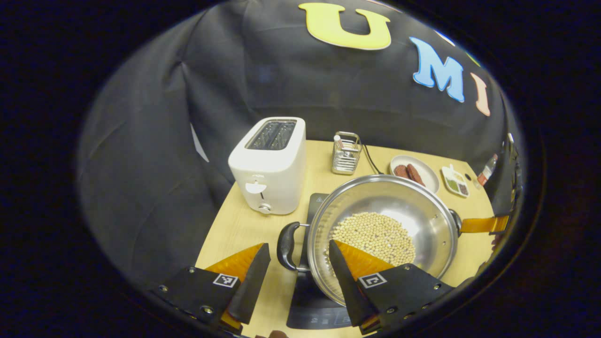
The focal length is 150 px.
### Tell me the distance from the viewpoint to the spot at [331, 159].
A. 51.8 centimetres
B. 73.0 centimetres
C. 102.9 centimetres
A

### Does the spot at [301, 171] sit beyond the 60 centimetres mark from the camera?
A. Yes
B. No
B

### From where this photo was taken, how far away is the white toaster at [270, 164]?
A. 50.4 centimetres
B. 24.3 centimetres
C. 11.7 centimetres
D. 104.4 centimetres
B

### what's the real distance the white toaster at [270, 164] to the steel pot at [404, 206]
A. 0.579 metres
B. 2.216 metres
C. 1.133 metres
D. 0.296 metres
D

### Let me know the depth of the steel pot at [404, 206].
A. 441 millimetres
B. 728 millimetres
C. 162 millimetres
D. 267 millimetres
D

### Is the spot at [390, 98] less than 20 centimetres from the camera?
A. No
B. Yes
A

